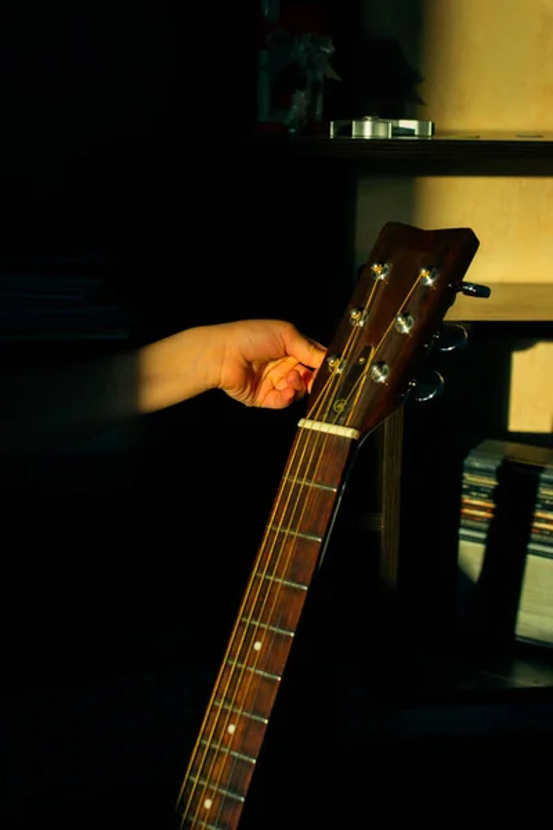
**Question:** Along the viewing direction, how far away is the guitar headstock at pixel [391, 324] (mm)?
**Answer:** That's 1026 mm.

**Question:** How far off is the guitar neck at pixel [266, 630] from whoever took this picture (mm)?
**Answer:** 1050 mm or so.

